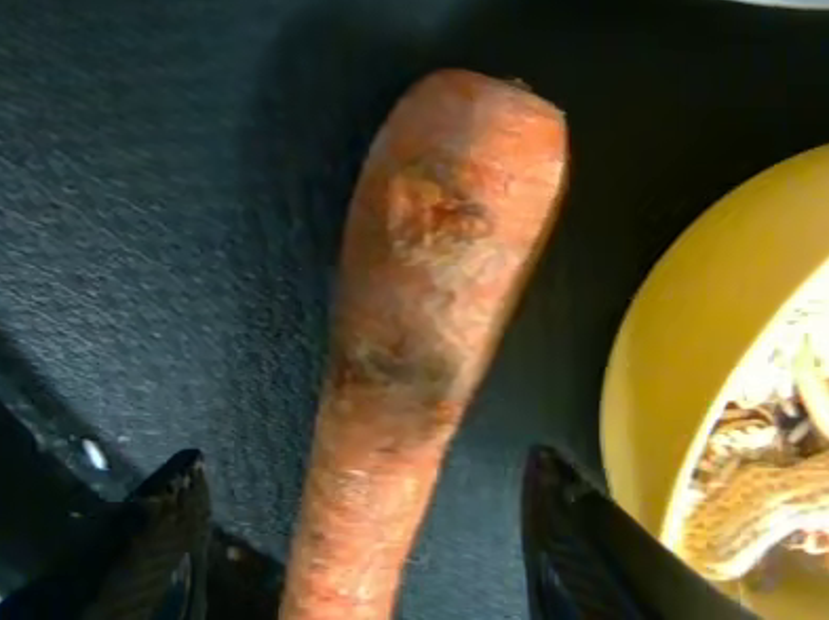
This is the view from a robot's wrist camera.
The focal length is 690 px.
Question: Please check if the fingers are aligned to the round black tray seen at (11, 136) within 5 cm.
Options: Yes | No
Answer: No

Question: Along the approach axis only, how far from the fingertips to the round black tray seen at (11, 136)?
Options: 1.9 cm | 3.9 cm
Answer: 3.9 cm

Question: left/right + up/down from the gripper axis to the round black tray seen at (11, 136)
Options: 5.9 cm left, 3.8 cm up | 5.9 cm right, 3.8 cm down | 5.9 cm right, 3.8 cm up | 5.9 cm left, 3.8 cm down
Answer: 5.9 cm left, 3.8 cm up

